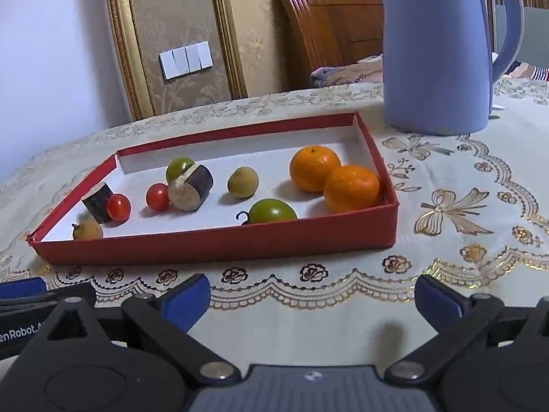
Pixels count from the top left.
Question: If this picture were projected onto a screen, which side would the red tomato at 155,198 be on for the audience in front: left or right?
Answer: Left

Question: Is the statement that the tall blue jug outsizes the stray green fruit at 242,184 in real life untrue?
Answer: No

Question: Suppose you trimmed away the left half of the picture. Would most of the tall blue jug remain?
Answer: Yes

Question: Suppose the robot's fingers can barely span the tall blue jug. Would they span the stray green fruit at 242,184?
Answer: Yes

Question: To drag a selection box from the center of the stray green fruit at 242,184 to the center of the tall blue jug in top-origin pixel coordinates, would the y displacement be negative or positive?
Answer: Negative

Question: Which way, left or right in the camera's view, would the stray green fruit at 242,184 move if kicked on the side turned toward the tall blue jug?
Answer: Left

